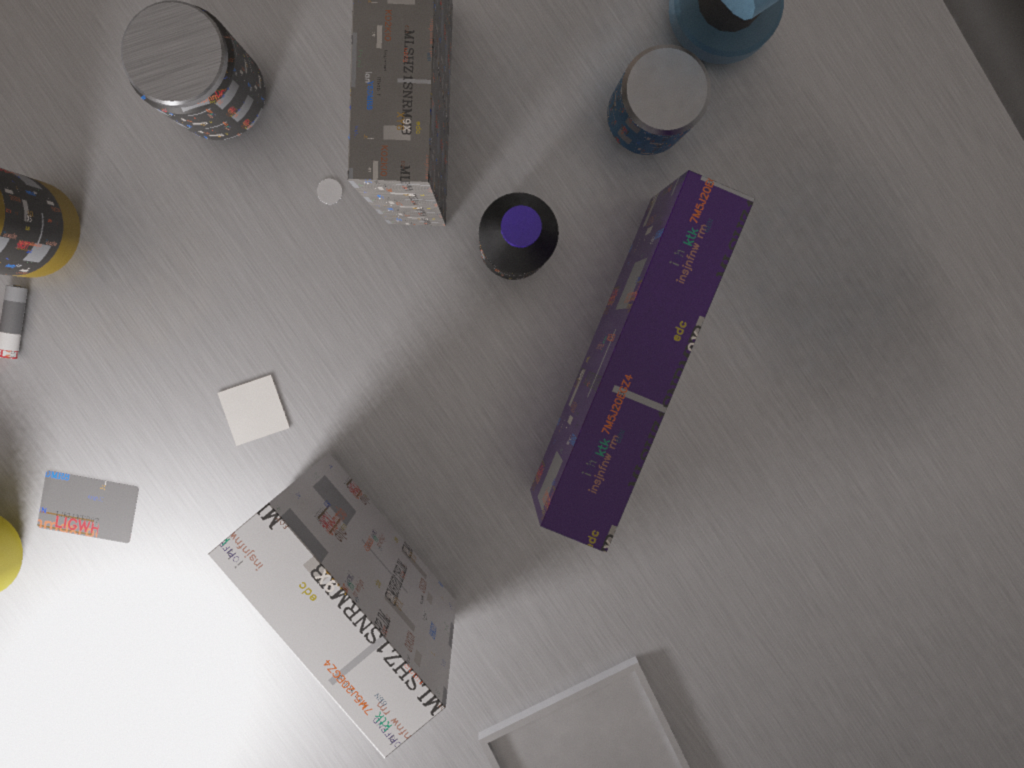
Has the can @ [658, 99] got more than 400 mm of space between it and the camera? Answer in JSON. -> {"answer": true}
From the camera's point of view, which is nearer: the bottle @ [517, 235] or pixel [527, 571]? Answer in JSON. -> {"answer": "bottle @ [517, 235]"}
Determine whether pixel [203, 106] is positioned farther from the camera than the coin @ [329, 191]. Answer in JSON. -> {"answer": false}
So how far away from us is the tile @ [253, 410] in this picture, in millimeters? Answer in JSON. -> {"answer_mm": 993}
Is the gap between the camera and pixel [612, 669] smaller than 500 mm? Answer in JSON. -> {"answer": false}
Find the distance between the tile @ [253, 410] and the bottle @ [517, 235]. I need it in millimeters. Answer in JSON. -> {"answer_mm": 336}
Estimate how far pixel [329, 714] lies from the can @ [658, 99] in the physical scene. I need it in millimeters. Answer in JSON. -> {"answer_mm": 629}
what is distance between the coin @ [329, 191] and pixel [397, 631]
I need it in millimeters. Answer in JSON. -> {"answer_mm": 424}
